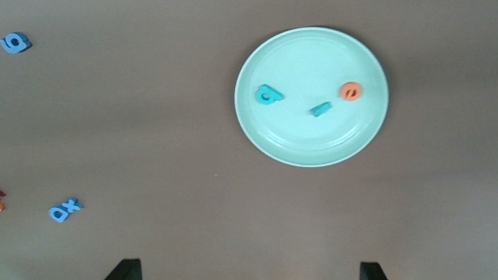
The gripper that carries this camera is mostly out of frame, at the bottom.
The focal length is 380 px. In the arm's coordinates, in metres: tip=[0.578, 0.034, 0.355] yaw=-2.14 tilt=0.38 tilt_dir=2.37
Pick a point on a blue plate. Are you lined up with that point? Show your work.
Blue plate: at (292, 112)
Spot straight below the gripper: (289, 48)
Gap right in the image ~ 0.005 m
Gap up in the image ~ -0.091 m
Image right, in the arm's axes = (cos(yaw), sin(yaw)) = (cos(-2.14), sin(-2.14)) = (-0.539, -0.842)
Image up, in the arm's axes = (-sin(yaw), cos(yaw)) = (0.842, -0.539)
Move = gap right * image right + gap up * image up = 0.005 * (-0.539, -0.842) + (-0.091) * (0.842, -0.539) = (-0.079, 0.045) m
New position = tip + move = (0.578, 0.034) + (-0.079, 0.045) = (0.499, 0.079) m
Distance to move = sqrt((-0.079)**2 + 0.045**2) = 0.091 m
Lined up (within 0.02 m)? 0.091 >= 0.02, so no
